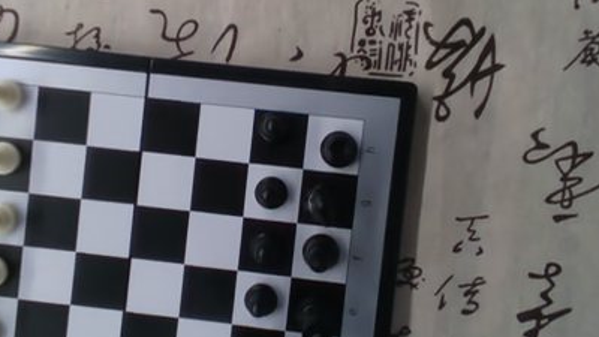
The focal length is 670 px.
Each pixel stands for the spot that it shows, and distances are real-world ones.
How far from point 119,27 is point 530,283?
0.207 metres

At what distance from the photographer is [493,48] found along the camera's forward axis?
29.0 centimetres

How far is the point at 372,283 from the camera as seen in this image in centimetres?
28.2

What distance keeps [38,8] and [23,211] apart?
0.089 meters

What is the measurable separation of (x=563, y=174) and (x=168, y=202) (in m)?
0.166

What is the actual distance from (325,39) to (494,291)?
0.129 meters

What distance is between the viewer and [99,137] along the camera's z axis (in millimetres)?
280

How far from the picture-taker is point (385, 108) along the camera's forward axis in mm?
279

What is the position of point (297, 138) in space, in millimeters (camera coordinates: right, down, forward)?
(-1, -12, 280)

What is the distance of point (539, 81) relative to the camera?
29.0cm

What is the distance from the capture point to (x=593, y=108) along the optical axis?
290 mm

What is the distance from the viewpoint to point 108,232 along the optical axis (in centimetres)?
28.2

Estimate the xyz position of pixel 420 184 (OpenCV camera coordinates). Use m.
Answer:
(0.051, 0.007, 0.291)

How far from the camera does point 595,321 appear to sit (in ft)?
0.957

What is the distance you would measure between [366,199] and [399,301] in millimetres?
48

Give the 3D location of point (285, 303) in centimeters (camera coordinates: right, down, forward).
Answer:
(-0.6, 5.6, 28.2)

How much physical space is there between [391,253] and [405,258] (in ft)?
0.037

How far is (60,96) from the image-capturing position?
280 millimetres
